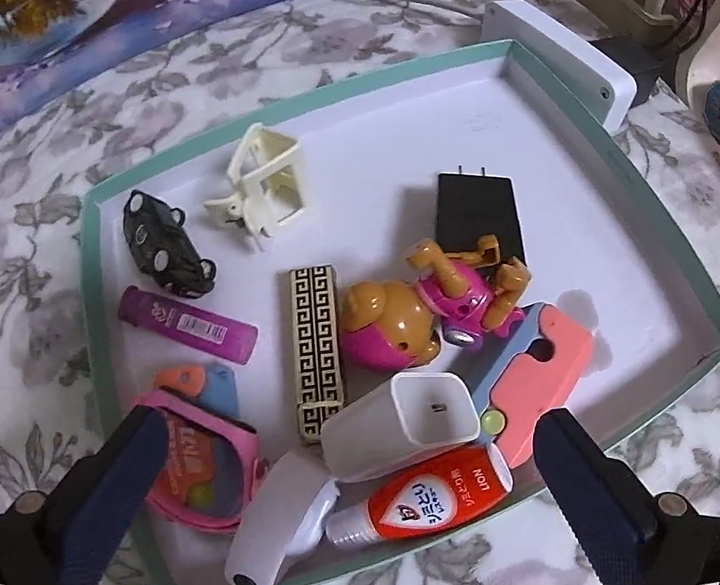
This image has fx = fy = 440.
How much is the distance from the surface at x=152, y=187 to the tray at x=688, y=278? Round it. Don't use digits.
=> thirty-one centimetres
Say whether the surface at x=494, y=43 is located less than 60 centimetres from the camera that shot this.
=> yes
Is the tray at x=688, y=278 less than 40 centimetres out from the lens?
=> yes
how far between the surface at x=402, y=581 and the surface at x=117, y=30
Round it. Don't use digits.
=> forty-five centimetres
